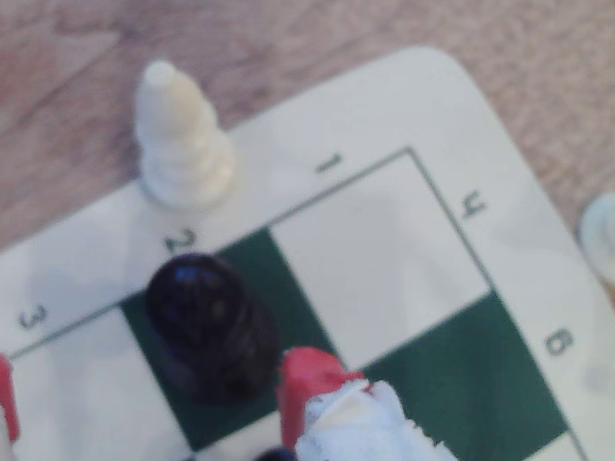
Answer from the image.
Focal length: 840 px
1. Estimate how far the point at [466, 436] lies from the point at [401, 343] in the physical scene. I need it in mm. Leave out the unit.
25
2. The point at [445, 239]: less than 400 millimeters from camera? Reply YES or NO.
YES.
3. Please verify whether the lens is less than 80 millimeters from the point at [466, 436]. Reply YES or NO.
NO.
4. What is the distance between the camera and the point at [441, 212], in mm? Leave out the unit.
187
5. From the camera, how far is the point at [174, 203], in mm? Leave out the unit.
183
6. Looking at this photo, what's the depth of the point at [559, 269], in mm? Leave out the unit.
183
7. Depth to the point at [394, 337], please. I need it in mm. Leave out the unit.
178
